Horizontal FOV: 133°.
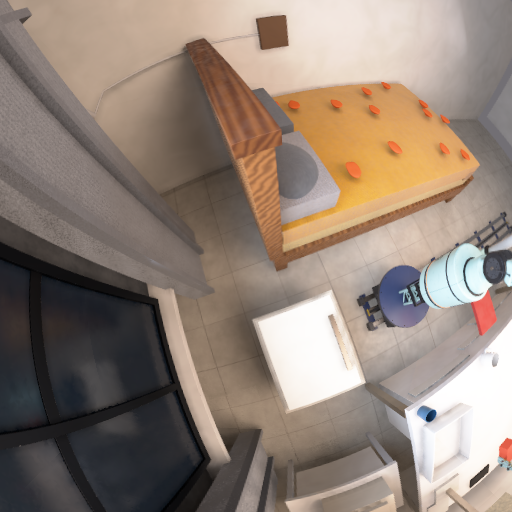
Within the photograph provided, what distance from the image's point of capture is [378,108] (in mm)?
1449

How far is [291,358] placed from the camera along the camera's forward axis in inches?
46.30

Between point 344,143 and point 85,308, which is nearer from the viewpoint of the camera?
point 85,308

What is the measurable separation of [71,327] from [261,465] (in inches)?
61.64

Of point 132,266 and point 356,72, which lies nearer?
point 132,266

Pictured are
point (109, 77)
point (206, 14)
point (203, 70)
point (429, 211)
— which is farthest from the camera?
point (429, 211)

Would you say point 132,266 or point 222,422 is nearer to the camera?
point 132,266

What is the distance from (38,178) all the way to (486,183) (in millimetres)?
4268

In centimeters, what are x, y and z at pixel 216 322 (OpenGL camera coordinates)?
(-33.7, -56.8, -180.1)

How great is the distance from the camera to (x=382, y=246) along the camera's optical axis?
1.798m

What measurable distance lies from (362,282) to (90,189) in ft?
6.399

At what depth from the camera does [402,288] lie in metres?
1.417

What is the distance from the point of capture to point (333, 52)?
125.2 centimetres

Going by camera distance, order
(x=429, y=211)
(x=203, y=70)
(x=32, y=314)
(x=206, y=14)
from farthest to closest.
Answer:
(x=429, y=211)
(x=206, y=14)
(x=203, y=70)
(x=32, y=314)

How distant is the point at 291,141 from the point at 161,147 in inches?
50.51

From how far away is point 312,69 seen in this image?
55.68 inches

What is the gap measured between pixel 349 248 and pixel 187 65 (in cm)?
201.5

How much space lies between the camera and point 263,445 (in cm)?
139.5

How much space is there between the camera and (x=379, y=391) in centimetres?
119.9

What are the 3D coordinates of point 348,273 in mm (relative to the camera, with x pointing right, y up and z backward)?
(794, -150, -1774)

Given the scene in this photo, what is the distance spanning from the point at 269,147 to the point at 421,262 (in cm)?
194.6

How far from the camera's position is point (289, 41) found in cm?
112.5

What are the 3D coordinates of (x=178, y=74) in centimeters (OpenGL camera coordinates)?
(-57.9, 135.6, -117.8)
